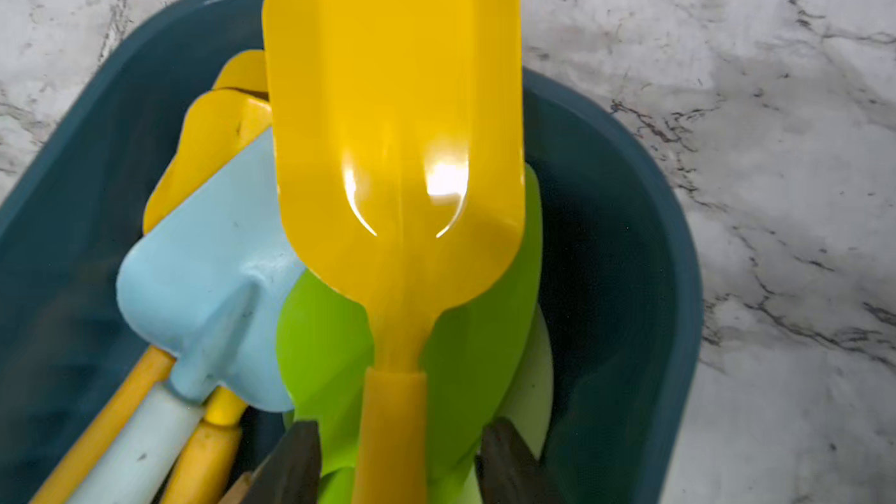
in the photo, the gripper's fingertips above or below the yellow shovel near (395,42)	below
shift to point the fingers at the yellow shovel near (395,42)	left 2 millimetres, up 73 millimetres
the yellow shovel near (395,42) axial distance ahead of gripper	54 millimetres
